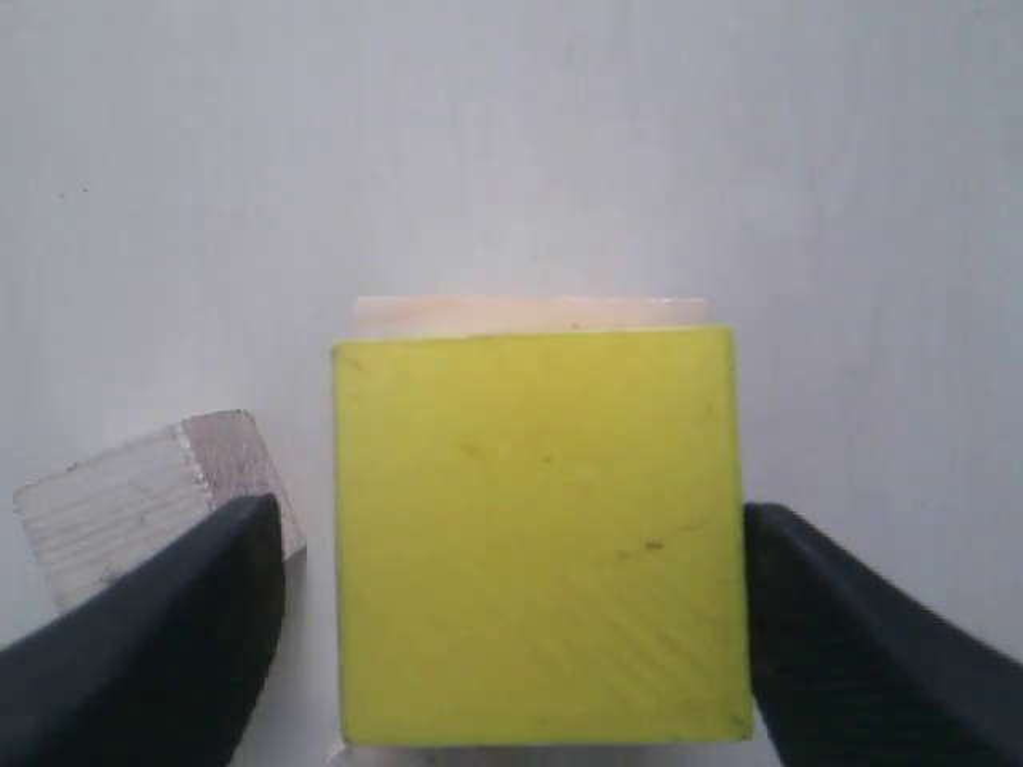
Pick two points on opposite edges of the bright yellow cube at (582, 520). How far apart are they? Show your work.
True size ≈ 5.8 cm
Endpoints: (338, 526), (742, 517)
Apparent size = √((742 - 338)² + (526 - 517)²) = 404 px
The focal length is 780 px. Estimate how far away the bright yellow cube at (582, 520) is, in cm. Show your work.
Depth = focal length × true size / apparent size = 780 × 5.8 / 404 = 11.2 cm
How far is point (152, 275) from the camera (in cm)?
25.8
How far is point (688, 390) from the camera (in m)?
0.112
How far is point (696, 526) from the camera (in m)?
0.111
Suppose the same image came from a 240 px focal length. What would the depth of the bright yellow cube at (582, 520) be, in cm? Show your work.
Depth = focal length × true size / apparent size = 240 × 5.8 / 404 = 3.4 cm
